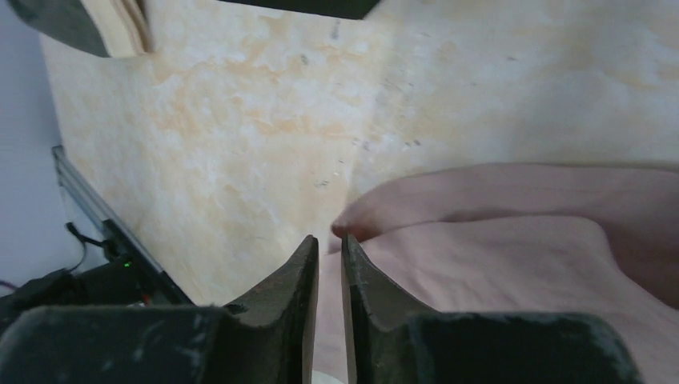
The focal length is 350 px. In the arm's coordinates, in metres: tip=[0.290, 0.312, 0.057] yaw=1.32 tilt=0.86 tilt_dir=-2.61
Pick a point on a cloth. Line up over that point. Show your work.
Cloth: pixel (508, 238)
Where the gripper would land: (378, 217)
Offset right in the picture ≈ 0.062 m
Offset up in the picture ≈ 0.005 m, ignoring height (the point only appears below the landing spot because of the viewpoint)
Picture right, in the arm's axes = (cos(yaw), sin(yaw)) = (cos(1.32), sin(1.32)) = (0.248, 0.969)
Picture up, in the arm's axes = (-sin(yaw), cos(yaw)) = (-0.969, 0.248)
Move = offset right × picture right + offset up × picture up = 0.062 × (0.248, 0.969) + 0.005 × (-0.969, 0.248) = (0.011, 0.061) m
New position = tip + move = (0.290, 0.312) + (0.011, 0.061) = (0.301, 0.373) m
Length of the move = √(0.011² + 0.061²) = 0.062 m
Lined up already (within 0.02 m)? 0.062 ≥ 0.02, so no
